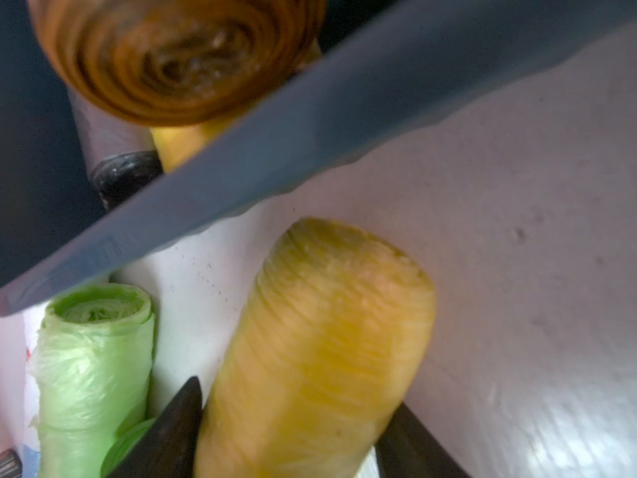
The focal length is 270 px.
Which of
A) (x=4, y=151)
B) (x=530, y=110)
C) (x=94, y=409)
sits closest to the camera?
(x=530, y=110)

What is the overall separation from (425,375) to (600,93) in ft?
0.280

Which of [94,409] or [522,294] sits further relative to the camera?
[94,409]

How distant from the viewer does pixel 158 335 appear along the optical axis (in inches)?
6.13

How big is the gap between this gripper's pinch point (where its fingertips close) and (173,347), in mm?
94

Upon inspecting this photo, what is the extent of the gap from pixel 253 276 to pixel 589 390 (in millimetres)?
111

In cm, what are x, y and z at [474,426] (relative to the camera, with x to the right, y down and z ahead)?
(4.8, 5.5, 9.2)

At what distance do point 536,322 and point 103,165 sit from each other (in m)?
0.157

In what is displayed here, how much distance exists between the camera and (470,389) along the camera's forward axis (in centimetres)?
9.2

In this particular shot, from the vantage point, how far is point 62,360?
0.113 m

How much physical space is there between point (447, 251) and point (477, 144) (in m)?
0.031

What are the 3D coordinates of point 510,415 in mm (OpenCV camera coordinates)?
(56, 49, 88)

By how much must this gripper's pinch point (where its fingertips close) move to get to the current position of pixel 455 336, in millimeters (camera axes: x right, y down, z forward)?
(55, -22, -2)

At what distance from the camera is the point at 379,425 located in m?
0.076

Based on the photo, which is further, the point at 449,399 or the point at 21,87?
the point at 21,87

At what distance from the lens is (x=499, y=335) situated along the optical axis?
0.087 m

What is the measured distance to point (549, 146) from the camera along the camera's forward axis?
0.080 m

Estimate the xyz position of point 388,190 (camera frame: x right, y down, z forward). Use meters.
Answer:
(0.023, -0.016, 0.096)

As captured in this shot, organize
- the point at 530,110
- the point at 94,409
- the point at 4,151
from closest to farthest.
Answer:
the point at 530,110
the point at 4,151
the point at 94,409

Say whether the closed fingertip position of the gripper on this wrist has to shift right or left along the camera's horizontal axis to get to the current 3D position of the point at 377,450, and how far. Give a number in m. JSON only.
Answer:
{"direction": "right", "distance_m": 0.030}

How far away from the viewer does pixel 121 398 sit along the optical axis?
0.439 ft

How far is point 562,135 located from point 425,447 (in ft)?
0.268

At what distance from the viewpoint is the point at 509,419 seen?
0.088 meters

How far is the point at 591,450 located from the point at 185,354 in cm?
16.3

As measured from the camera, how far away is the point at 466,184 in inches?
3.45

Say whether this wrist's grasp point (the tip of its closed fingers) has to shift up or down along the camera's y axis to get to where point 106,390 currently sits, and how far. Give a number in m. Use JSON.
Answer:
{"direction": "down", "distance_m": 0.024}

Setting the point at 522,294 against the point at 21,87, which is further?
the point at 21,87
